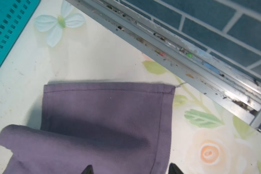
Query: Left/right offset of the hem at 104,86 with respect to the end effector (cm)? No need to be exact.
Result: Left: 4 cm
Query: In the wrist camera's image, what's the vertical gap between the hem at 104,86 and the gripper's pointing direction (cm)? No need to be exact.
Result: Up: 2 cm
